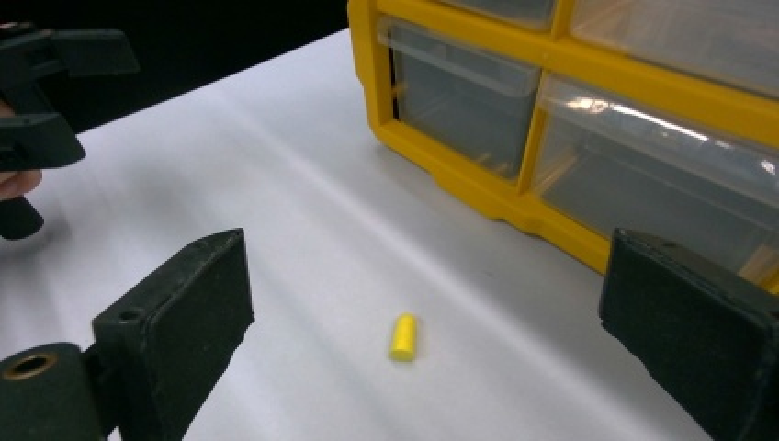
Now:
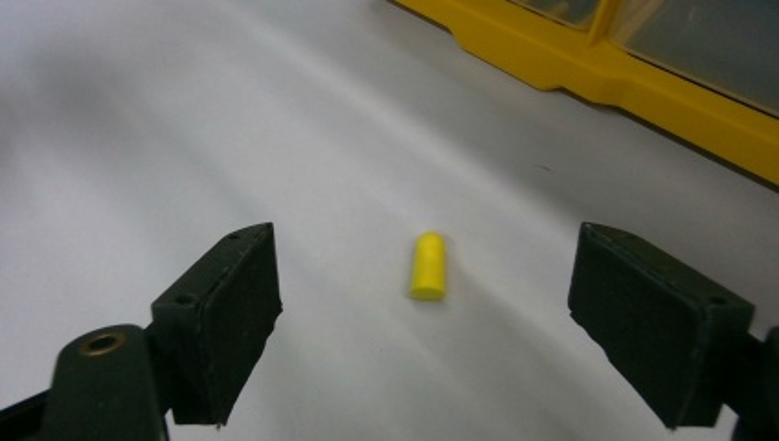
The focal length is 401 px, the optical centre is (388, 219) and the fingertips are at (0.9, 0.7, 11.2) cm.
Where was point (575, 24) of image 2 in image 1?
[509, 180]
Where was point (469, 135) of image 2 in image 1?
[438, 247]
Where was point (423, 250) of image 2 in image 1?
[400, 325]
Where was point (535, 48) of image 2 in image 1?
[484, 193]
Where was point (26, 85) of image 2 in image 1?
[123, 190]
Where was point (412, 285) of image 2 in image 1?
[391, 349]
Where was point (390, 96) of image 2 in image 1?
[384, 215]
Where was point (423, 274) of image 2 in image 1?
[399, 341]
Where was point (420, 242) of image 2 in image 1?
[399, 319]
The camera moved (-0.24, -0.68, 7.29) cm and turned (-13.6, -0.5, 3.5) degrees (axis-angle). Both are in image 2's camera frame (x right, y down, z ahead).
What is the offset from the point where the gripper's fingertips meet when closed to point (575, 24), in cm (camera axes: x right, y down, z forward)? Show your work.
Match in image 1: (509, 180)
Lens distortion: small
Corrected for the turn = (509, 180) rotated by (13.6, 0.5, -3.5) degrees = (514, 71)
Parallax in x = 514 - 575 = -61 px
Pixels from centre = 514 - 388 = 126 px
Depth = (focal length · move right - pixels from centre · move ahead) / parallax = (401 · (-0.24) - 126 · 7.29) / (-61) = (-96.24 - 918.54) / (-61) = -1014.78 / (-61) = 16.6 cm
Right of the camera = (x - centre x) · depth / focal length = (575 - 388) · 16.6 / 401 = 7.7 cm
Down from the camera = (y - centre y) · depth / focal length = (24 - 219) · 16.6 / 401 = -8.1 cm
Offset = (right, down, depth) - fingertips = (7.7, -8.1, 16.6) - (0.9, 0.7, 11.2) = (6.8, -8.8, 5.4) cm
Would closing now pinch that exact spot? no
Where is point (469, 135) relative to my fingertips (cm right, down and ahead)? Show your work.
Match in image 1: (438, 247)
Lens distortion: small
Corrected for the turn = (438, 247) rotated by (13.6, 0.5, -3.5) degrees = (441, 148)
Parallax in x = 441 - 469 = -28 px
Pixels from centre = 441 - 388 = 53 px
Depth = (focal length · move right - pixels from centre · move ahead) / parallax = (401 · (-0.24) - 53 · 7.29) / (-28) = (-96.24 - 386.37) / (-28) = -482.61 / (-28) = 17.2 cm
Right of the camera = (x - centre x) · depth / focal length = (469 - 388) · 17.2 / 401 = 3.5 cm
Down from the camera = (y - centre y) · depth / focal length = (135 - 219) · 17.2 / 401 = -3.6 cm
Offset = (right, down, depth) - fingertips = (3.5, -3.6, 17.2) - (0.9, 0.7, 11.2) = (2.6, -4.3, 6.0) cm
Would closing now pinch that exact spot? no
